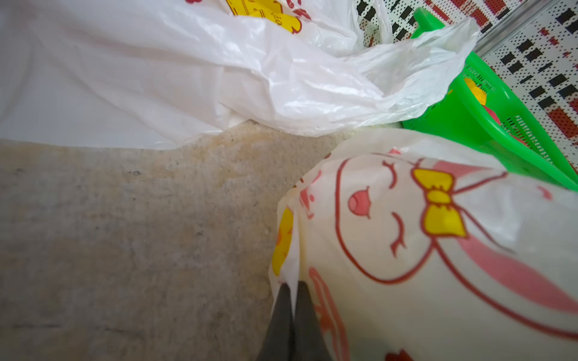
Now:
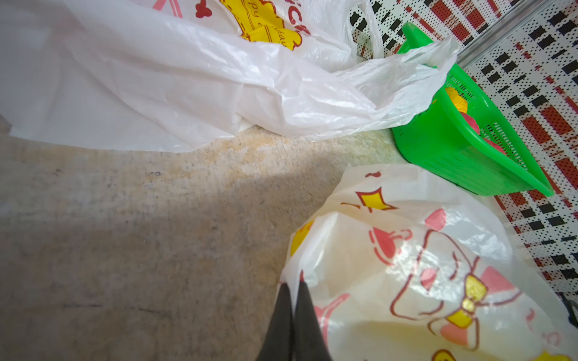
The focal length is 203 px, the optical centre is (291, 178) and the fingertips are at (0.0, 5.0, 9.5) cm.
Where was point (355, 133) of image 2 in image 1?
[360, 127]
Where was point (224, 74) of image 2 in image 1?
[197, 53]
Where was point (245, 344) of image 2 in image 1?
out of view
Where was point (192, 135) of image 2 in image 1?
[174, 130]
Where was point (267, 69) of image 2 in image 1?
[250, 49]
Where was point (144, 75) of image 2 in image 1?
[115, 62]
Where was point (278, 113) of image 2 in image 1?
[268, 102]
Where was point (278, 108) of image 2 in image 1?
[267, 95]
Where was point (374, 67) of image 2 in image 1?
[382, 53]
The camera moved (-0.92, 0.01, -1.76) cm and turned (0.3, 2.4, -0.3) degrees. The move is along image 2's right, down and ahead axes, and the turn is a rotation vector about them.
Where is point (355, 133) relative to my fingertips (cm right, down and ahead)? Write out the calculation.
In image 1: (360, 127)
Lens distortion: small
Corrected for the turn = (360, 127) rotated by (-0.3, -2.4, 0.3) degrees = (351, 129)
Shift in x = 351 - 355 = -4 px, too small to triangulate
Depth by eye ≈ 18.8 cm
Right of the camera ≈ 5.9 cm
Down from the camera ≈ -3.9 cm
Offset = (right, down, depth) - fingertips = (5.9, -3.9, 18.8) - (0.0, 5.0, 9.5) = (5.9, -8.9, 9.3) cm
Between the fingers? no
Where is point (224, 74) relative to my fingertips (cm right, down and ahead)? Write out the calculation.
In image 1: (197, 53)
Lens distortion: small
Corrected for the turn = (197, 53) rotated by (-0.3, -2.4, 0.3) degrees = (187, 51)
Shift in x = 187 - 224 = -37 px
Pixels from centre = 187 - 291 = -104 px
Depth = (focal length · move right - pixels from centre · move ahead) / shift = (203 · (-0.92) - (-104) · (-1.76)) / (-37) = (-186.76 - 183.04) / (-37) = -369.8 / (-37) = 10.0 cm
Right of the camera ≈ -3.3 cm
Down from the camera ≈ -4.8 cm
Offset = (right, down, depth) - fingertips = (-3.3, -4.8, 10.0) - (0.0, 5.0, 9.5) = (-3.3, -9.8, 0.5) cm
Between the fingers? no
